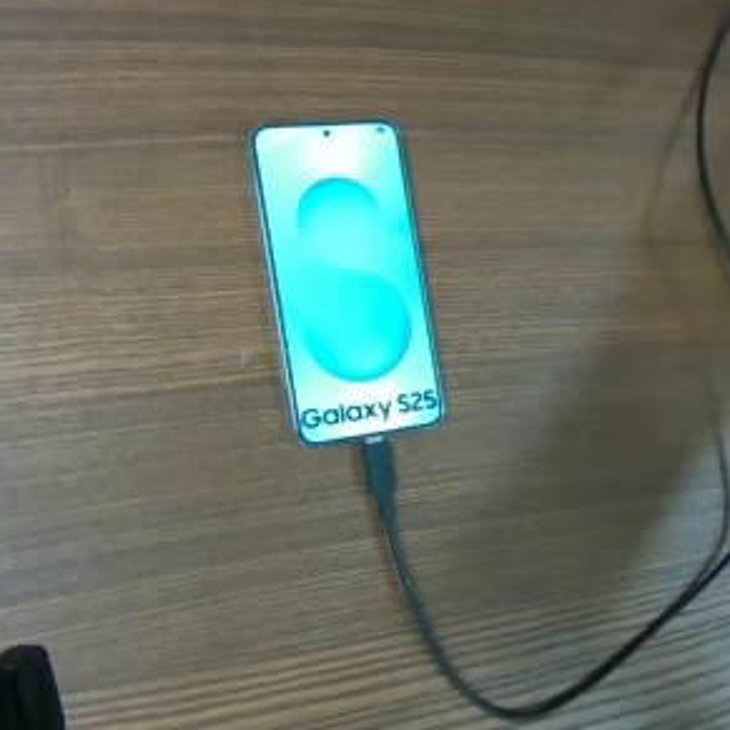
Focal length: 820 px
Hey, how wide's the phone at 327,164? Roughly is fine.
3 inches
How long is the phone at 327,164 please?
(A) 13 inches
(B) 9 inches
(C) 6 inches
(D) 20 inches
C
